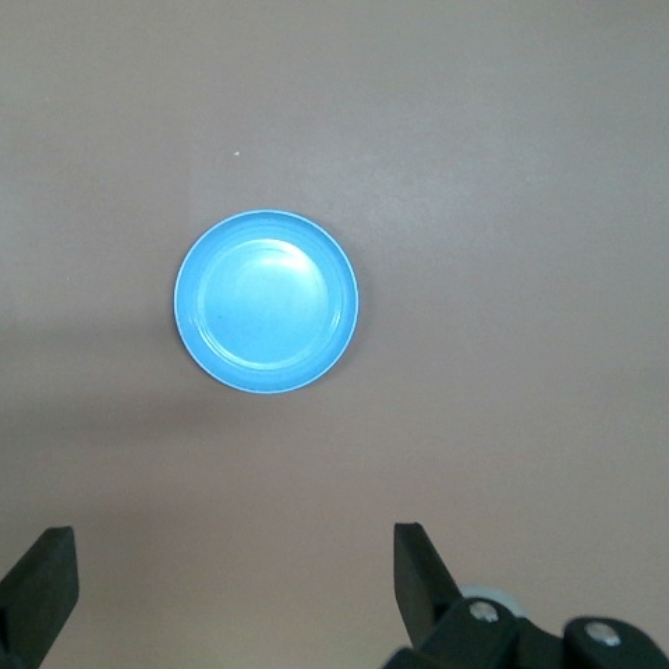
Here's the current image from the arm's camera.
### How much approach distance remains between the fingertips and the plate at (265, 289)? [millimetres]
439 mm

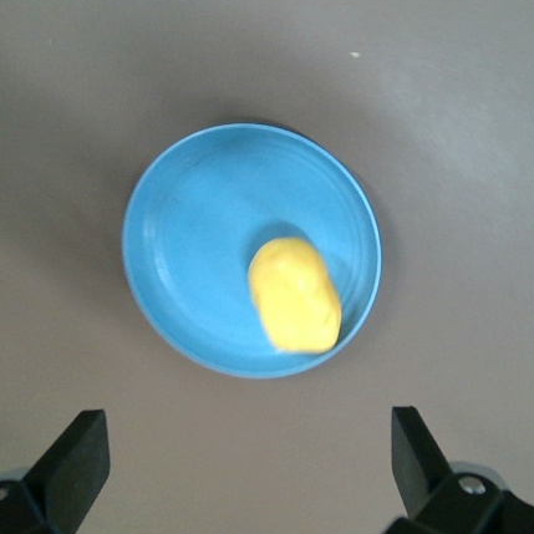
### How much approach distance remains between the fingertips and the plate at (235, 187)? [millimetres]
218 mm

